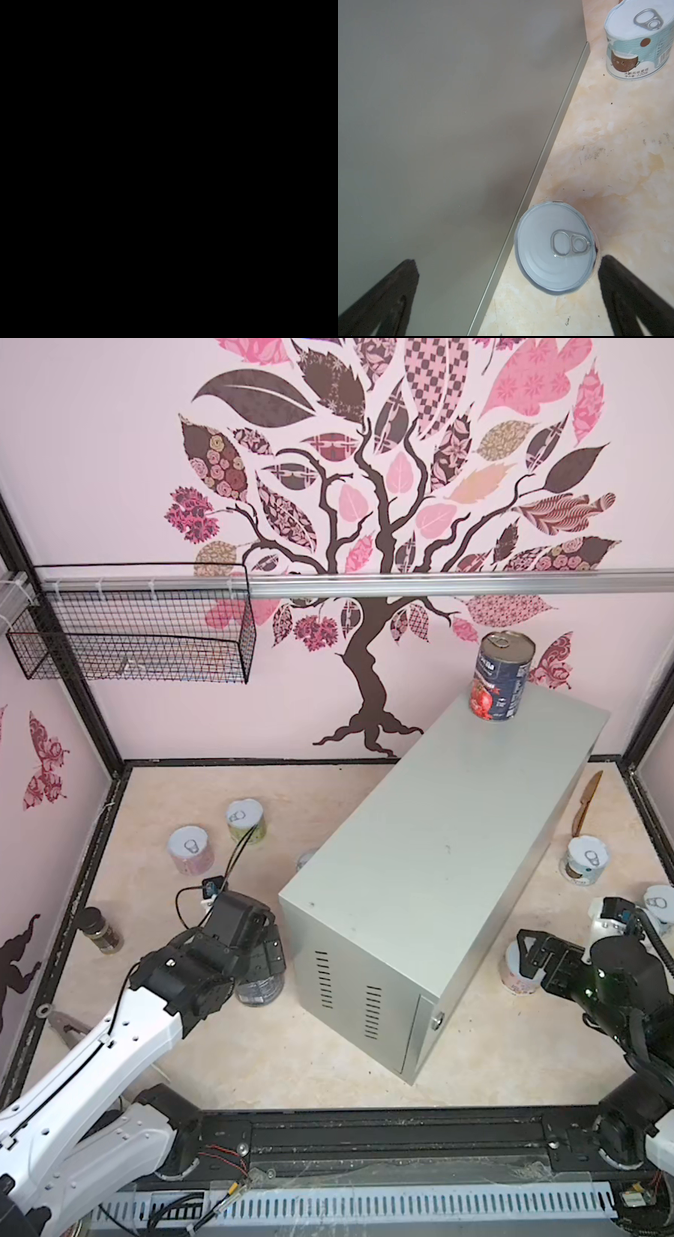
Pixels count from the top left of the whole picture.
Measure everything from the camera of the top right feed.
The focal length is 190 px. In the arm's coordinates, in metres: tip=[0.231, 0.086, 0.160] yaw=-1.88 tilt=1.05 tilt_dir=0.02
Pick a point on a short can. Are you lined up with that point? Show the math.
Short can: at (556, 247)
Spot straight below the gripper: (555, 267)
Gap right in the picture ≈ 0.002 m
Gap up in the picture ≈ 0.015 m
Picture right, in the arm's axes = (cos(yaw), sin(yaw)) = (cos(-1.88), sin(-1.88)) = (-0.304, -0.953)
Picture up, in the arm's axes = (-sin(yaw), cos(yaw)) = (0.953, -0.304)
Move = gap right * picture right + gap up * picture up = 0.002 * (-0.304, -0.953) + 0.015 * (0.953, -0.304) = (0.014, -0.006) m
Target = tip + move = (0.231, 0.086) + (0.014, -0.006) = (0.245, 0.080) m
Distance to move = sqrt(0.014^2 + (-0.006)^2) = 0.015 m
Lined up (within 0.02 m)? 0.015 < 0.02, so yes
